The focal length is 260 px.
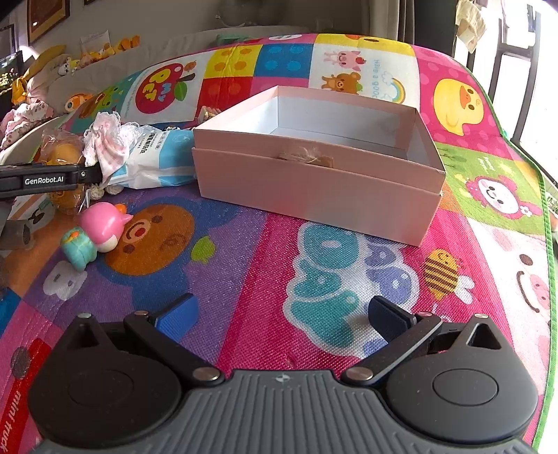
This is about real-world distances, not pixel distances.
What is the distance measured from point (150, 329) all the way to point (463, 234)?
249 mm

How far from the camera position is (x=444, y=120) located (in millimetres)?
364

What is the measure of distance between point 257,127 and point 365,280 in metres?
0.23

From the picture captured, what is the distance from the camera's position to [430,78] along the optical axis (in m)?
0.35

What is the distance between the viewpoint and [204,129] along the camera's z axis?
0.18m

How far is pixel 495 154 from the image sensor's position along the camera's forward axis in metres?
0.33

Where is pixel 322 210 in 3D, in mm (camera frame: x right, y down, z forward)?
(29, -20, 192)

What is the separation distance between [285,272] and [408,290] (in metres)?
0.08

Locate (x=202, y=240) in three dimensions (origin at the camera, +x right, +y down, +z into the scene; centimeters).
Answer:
(-6.3, 0.2, 19.4)

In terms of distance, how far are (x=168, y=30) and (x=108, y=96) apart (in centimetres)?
93.7

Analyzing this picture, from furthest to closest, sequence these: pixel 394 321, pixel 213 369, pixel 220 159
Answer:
pixel 220 159 > pixel 394 321 > pixel 213 369

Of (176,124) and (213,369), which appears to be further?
(176,124)

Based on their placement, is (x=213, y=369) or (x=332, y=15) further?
(x=332, y=15)

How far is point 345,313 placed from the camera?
0.488 ft

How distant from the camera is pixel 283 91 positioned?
313mm

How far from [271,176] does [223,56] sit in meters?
0.39

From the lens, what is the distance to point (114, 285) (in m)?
0.16

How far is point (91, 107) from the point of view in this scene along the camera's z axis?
0.45m

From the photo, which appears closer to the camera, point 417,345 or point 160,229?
point 417,345

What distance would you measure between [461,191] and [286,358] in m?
0.28

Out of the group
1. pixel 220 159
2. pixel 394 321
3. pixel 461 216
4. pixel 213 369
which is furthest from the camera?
pixel 461 216

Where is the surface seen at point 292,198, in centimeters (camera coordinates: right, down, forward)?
(0.6, -2.9, 19.4)

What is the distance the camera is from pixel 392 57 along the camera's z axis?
1.186 ft
